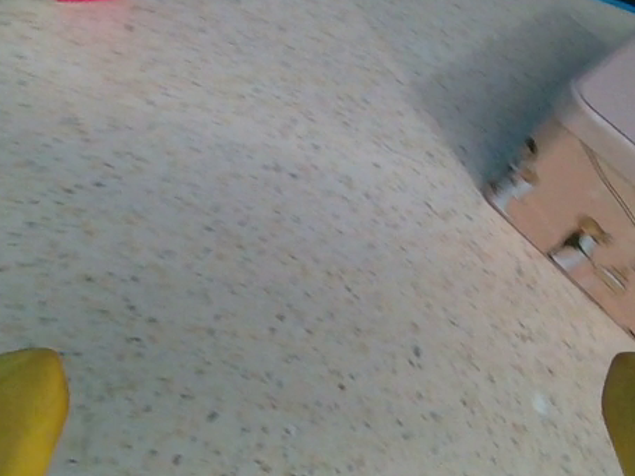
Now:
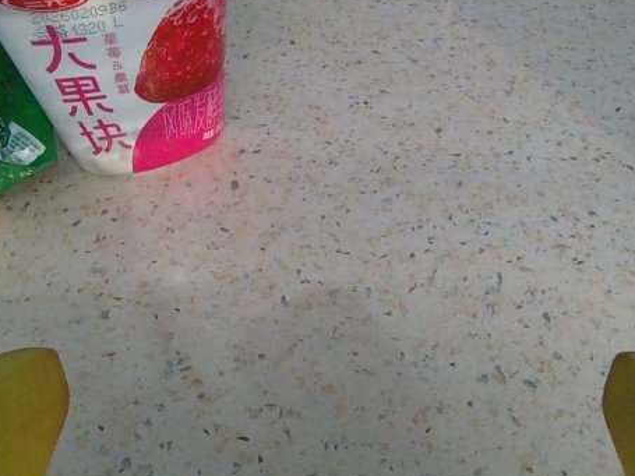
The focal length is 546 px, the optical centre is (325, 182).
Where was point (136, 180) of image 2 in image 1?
[54, 6]
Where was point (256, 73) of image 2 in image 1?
out of view
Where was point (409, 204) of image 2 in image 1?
[249, 68]
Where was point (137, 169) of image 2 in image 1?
out of view
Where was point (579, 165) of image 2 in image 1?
[368, 73]
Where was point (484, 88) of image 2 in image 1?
[323, 12]
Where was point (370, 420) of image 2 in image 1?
[192, 172]
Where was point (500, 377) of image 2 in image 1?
[277, 168]
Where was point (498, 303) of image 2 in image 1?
[288, 133]
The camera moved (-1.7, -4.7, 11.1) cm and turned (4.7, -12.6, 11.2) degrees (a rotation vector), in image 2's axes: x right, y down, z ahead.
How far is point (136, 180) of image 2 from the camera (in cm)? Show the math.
In image 1: (54, 6)
Lens distortion: small
Corrected for the turn = (54, 6) rotated by (-4.7, 12.6, -11.2) degrees = (173, 105)
Shift in y = 105 - 180 = -75 px
Pixels from centre = 105 - 182 = -77 px
Depth = (focal length · move down - pixels from centre · move ahead) / shift = (546 · (-4.7) - (-77) · 11.1) / (-75) = (-2566.2 - (-854.7)) / (-75) = -1711.5 / (-75) = 22.8 cm
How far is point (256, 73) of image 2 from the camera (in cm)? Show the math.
In image 1: out of view, so can't triangulate
Depth ≈ 27.4 cm
